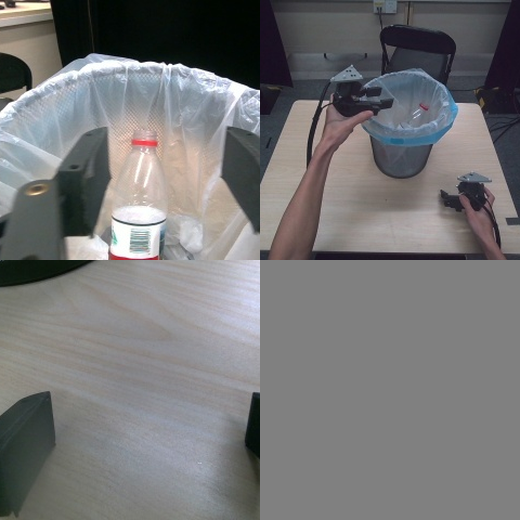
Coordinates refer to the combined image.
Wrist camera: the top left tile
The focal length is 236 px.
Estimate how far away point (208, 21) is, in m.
1.131
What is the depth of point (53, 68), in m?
1.809
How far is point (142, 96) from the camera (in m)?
0.266
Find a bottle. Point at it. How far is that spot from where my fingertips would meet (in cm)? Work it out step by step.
Where the fingertips would meet: at (164, 145), depth: about 11.4 cm
Bottle: at (140, 199), depth: about 26.0 cm
Ahead = object depth - fingertip depth = 26.0 - 11.4 = 14.6 cm
Right of the fingertips: about -1.4 cm
Down from the fingertips: about 7.0 cm
Total distance = sqrt(ahead^2 + right^2 + down^2) = sqrt(14.6^2 + (-1.4)^2 + 7.0^2) = 16.3 cm
